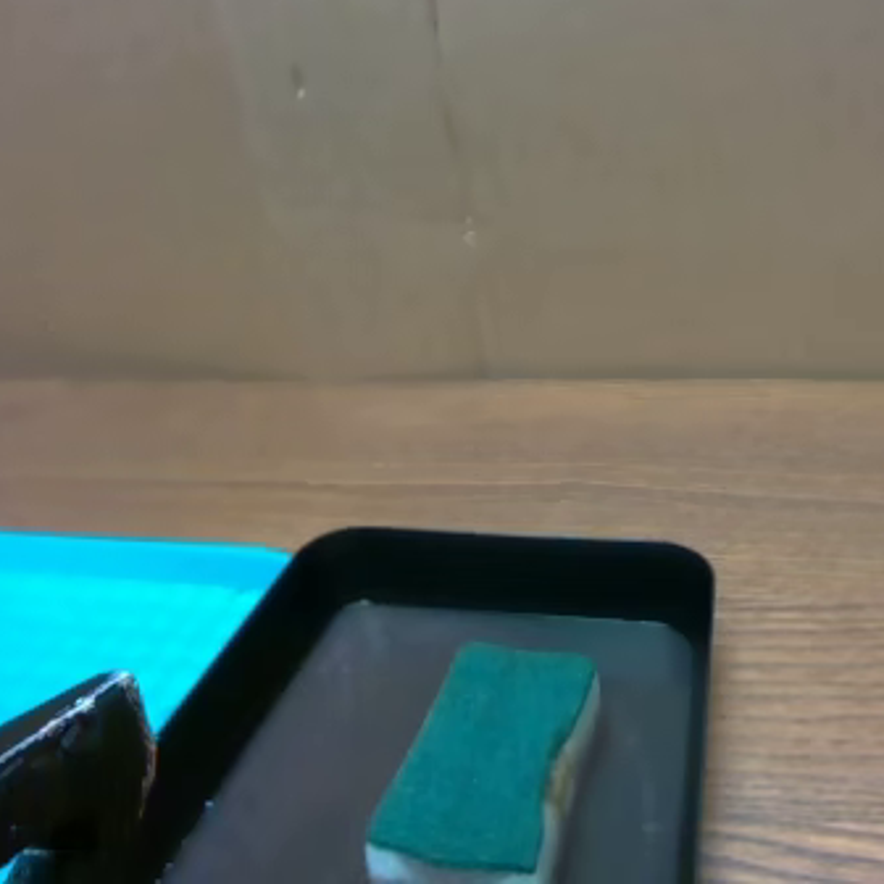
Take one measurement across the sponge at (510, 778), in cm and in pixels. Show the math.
True size ≈ 5.6 cm
Edges: (410, 750), (570, 795)
Size in the image = √((570 − 410)² + (795 − 750)²) = 166 px
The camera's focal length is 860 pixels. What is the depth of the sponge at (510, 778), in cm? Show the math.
Distance from the camera = focal length × true size ÷ size in the image = 860 × 5.6 ÷ 166 = 29.0 cm
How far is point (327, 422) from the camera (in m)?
0.61
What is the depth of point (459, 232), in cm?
61.7
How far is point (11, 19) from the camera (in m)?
0.60
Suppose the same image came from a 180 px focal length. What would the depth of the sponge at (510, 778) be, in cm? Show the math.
Distance from the camera = focal length × true size ÷ size in the image = 180 × 5.6 ÷ 166 = 6.1 cm
